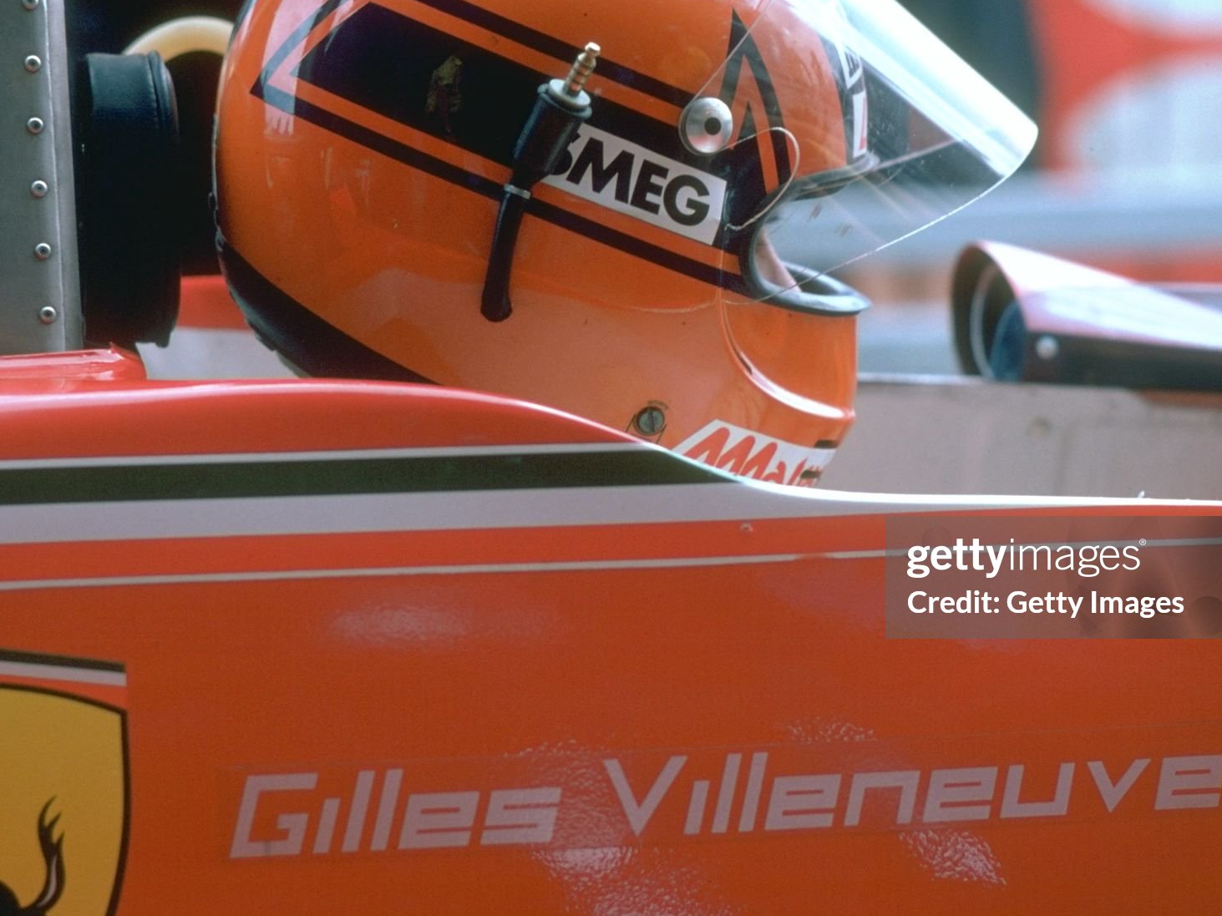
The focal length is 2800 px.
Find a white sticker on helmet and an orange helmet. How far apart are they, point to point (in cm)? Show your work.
White sticker on helmet: pixel (641, 184), depth ~ 119.5 cm
Orange helmet: pixel (599, 159), depth ~ 118.9 cm
Gap across the image ~ 2.0 cm
Depth gap = 119.5 - 118.9 = 0.6 cm
Distance = sqrt(gap across the image**2 + depth gap**2) = sqrt(2.0**2 + 0.6**2) = 2.1 cm
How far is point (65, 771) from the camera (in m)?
1.037
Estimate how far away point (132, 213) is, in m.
1.210
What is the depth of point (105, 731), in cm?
104.0
